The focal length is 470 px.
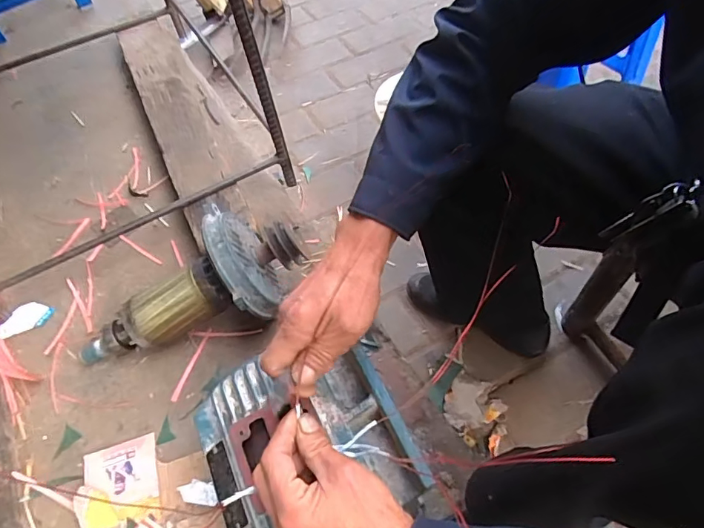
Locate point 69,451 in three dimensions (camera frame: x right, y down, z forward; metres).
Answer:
(-0.378, 0.251, 0.630)

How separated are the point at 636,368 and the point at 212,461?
378mm

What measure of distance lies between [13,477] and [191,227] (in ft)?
1.322

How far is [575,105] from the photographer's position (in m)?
0.514

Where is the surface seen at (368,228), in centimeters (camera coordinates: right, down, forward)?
(1.3, -3.0, 39.0)

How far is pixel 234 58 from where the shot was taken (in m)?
1.319

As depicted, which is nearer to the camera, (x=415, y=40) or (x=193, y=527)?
(x=193, y=527)

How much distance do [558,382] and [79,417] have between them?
75.6 cm

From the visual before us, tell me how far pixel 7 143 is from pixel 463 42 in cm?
106.3

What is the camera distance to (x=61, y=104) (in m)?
1.077

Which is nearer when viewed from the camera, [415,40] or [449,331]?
[449,331]

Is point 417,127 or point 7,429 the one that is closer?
point 417,127

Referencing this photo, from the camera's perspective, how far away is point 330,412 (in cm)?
45.3

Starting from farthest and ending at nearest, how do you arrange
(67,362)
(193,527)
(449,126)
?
(67,362)
(193,527)
(449,126)

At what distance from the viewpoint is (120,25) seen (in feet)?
3.620

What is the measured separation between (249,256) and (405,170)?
0.308 metres

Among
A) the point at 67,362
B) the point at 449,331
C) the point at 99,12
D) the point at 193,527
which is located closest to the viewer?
the point at 193,527

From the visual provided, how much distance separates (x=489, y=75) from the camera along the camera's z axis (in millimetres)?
375

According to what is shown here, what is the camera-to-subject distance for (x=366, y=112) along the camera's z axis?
1258 millimetres

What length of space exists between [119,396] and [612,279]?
767mm

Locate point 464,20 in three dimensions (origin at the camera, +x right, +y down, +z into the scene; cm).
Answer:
(9.0, -19.4, 37.7)

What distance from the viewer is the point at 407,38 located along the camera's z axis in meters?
1.434

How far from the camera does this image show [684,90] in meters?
0.265
